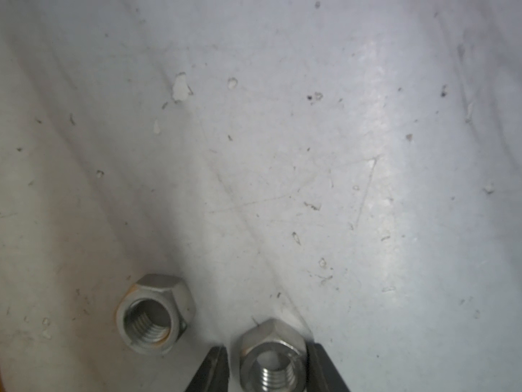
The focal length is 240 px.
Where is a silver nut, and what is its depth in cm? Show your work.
Pixel: (271, 373)
Opposite edges: (238, 366), (307, 356)
Span in pixels = √((307 - 238)² + (366 - 356)²) = 70 px
True span ≈ 2.4 cm
Distance = focal length · true span / span in pixels = 240 · 2.4 / 70 = 8.2 cm
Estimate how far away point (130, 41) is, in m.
0.080
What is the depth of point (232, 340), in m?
0.093
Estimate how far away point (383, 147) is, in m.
0.084
